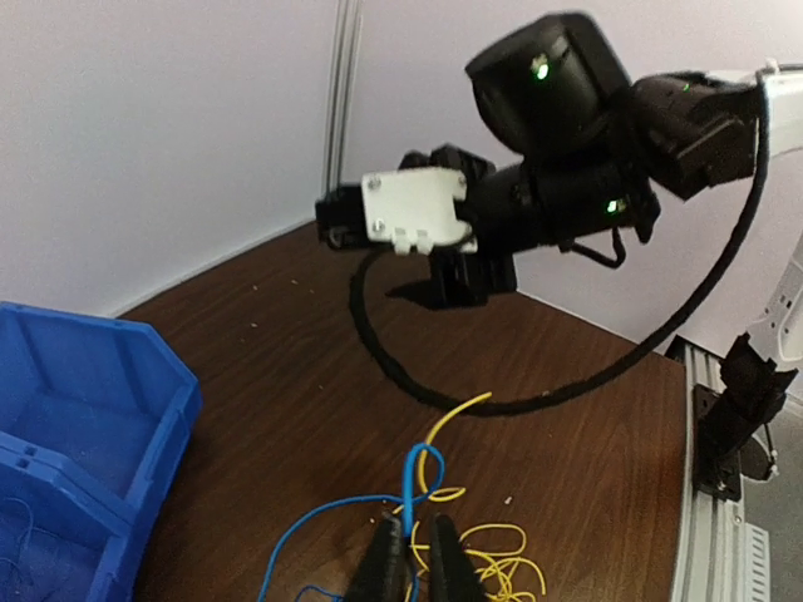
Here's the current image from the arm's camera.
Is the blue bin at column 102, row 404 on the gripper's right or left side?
Left.
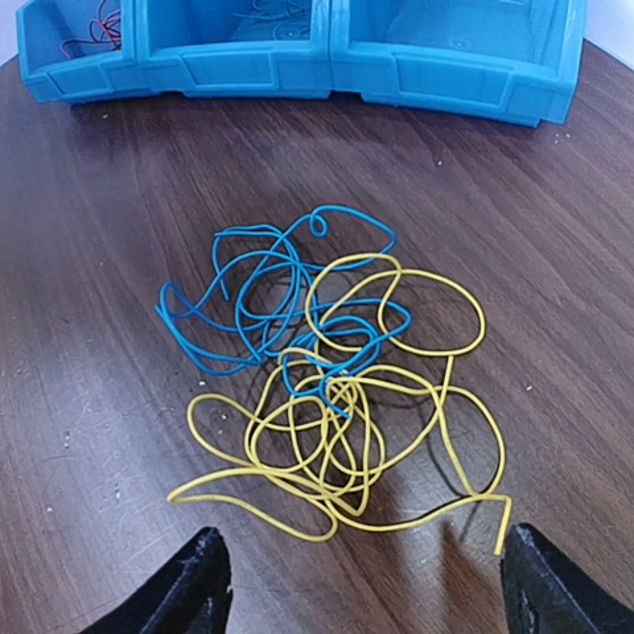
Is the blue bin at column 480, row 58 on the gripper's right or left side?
Right.
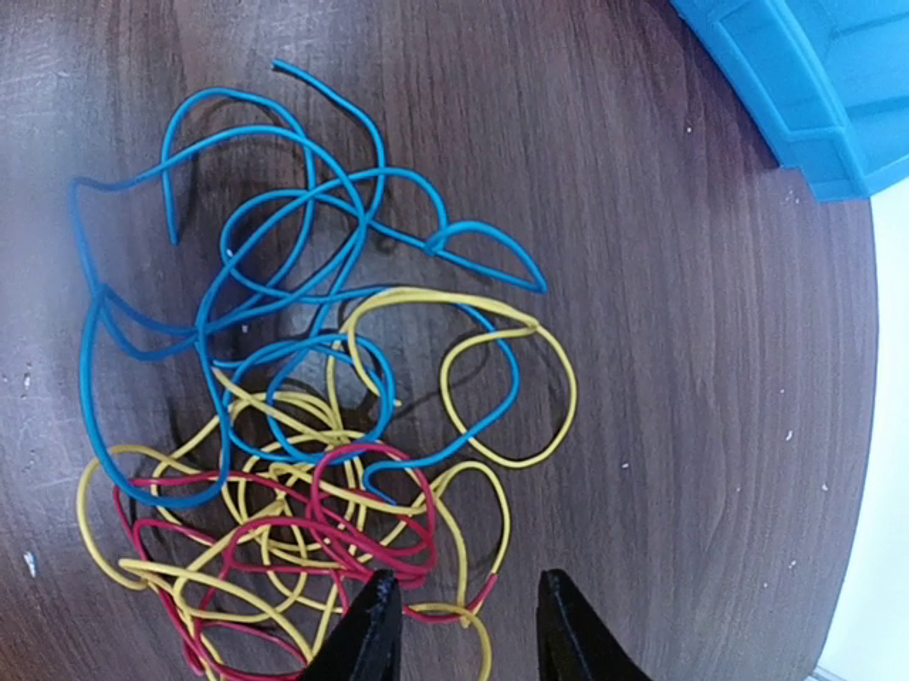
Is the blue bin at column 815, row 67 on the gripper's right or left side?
Right.
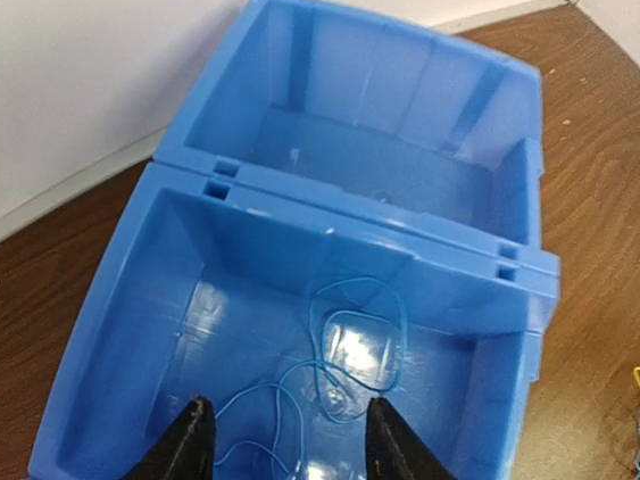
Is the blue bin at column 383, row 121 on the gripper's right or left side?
Right.
